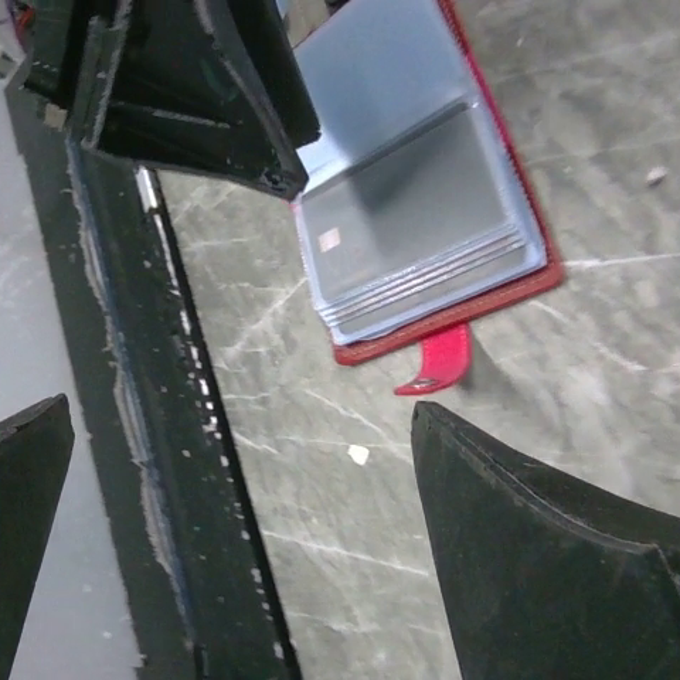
From the tips of the fingers, how far is it to the red cover @ (540, 279)?
Answer:
14.5 cm
